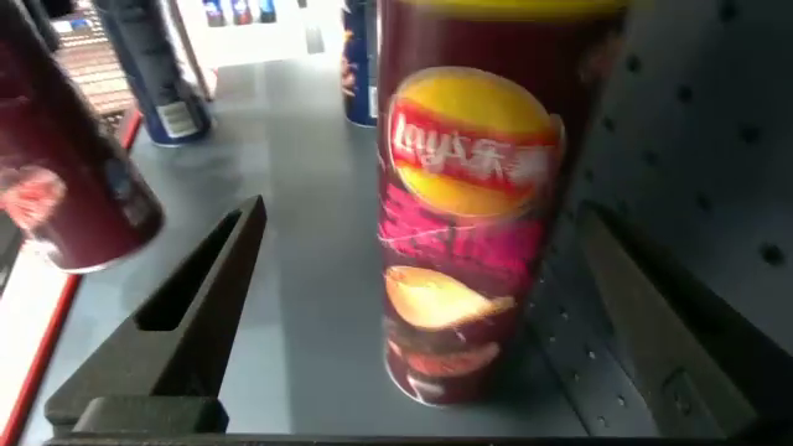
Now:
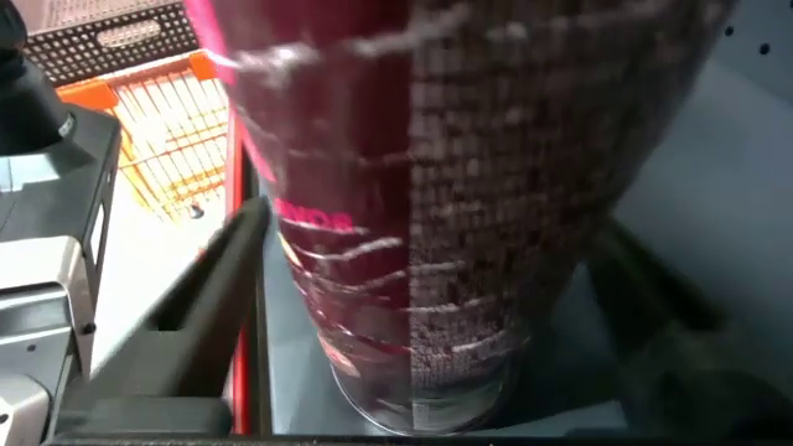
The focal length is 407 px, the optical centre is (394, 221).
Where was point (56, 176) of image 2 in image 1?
out of view
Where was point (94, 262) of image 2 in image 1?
out of view
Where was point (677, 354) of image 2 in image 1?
on the gripper
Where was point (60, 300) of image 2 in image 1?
out of view
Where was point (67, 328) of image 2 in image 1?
out of view
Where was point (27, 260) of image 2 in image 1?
out of view
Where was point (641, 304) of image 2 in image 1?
on the gripper
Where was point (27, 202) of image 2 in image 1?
out of view
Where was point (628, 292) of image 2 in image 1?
on the gripper
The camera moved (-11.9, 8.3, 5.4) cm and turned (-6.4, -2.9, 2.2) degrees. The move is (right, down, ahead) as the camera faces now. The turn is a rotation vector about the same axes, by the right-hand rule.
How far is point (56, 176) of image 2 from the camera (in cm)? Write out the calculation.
Same point in image 1: out of view, so can't triangulate
Estimated depth ≈ 40.6 cm
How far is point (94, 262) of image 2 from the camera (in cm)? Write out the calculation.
Same point in image 1: out of view, so can't triangulate
Estimated depth ≈ 37.3 cm
